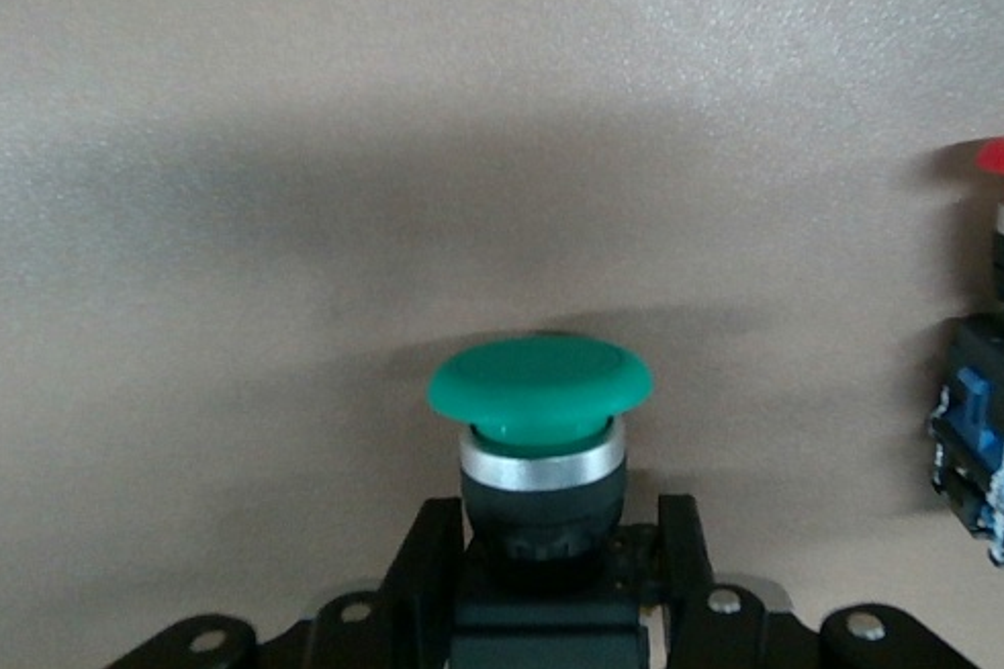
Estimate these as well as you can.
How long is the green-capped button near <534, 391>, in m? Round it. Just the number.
0.04
